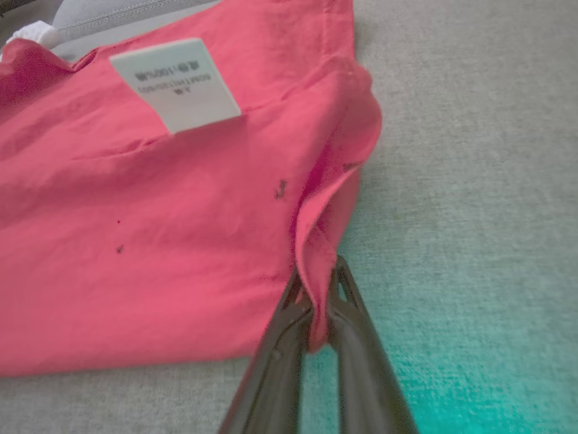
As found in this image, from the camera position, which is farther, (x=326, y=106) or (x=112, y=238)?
(x=112, y=238)

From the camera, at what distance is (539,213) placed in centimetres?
9.7

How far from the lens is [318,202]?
0.310ft

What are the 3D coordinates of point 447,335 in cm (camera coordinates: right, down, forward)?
(4.9, 3.7, 8.5)

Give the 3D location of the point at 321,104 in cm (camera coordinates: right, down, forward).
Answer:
(1.0, -3.5, 9.5)

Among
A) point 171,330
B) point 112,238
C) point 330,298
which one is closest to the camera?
point 330,298

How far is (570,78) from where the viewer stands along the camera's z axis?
128mm

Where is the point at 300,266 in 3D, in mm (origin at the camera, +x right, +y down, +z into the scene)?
(3, 14, 85)

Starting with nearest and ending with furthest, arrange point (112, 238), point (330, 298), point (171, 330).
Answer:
point (330, 298), point (171, 330), point (112, 238)

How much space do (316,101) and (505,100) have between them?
9.5 cm

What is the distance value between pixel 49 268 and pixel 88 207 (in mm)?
29

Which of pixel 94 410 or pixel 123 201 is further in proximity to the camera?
pixel 123 201

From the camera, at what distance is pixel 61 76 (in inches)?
9.12

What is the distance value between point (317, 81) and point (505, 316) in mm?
97

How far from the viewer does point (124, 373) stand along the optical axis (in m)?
0.103

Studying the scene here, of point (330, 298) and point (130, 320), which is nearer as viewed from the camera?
point (330, 298)

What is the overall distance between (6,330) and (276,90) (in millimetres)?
145

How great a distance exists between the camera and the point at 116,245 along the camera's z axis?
12.3 cm

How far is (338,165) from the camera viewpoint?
102mm

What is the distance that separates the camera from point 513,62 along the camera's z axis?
14.1 centimetres

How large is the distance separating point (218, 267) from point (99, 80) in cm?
17.3

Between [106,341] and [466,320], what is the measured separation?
121mm

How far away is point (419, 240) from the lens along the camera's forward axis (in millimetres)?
102
